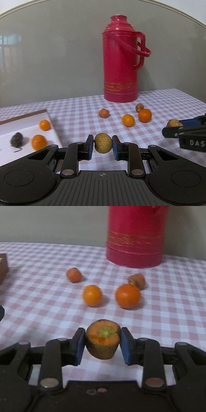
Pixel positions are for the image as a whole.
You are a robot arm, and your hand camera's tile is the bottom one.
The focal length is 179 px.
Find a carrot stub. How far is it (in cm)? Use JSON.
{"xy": [102, 342], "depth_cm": 11.4}
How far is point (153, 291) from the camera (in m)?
0.317
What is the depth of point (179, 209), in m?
0.423
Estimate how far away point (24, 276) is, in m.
0.353
